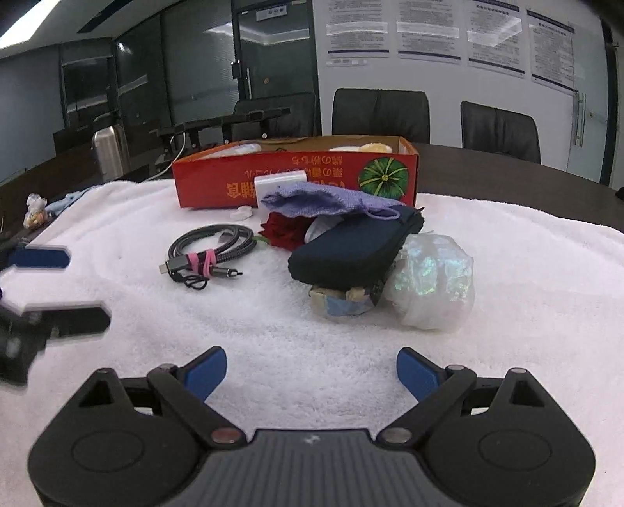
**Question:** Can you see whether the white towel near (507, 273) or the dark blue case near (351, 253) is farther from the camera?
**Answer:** the white towel

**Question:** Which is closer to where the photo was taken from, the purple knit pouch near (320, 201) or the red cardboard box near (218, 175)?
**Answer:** the purple knit pouch

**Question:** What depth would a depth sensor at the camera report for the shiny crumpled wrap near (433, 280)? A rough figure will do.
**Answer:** approx. 0.15 metres

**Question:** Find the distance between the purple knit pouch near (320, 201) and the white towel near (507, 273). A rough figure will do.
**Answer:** approx. 0.17 metres

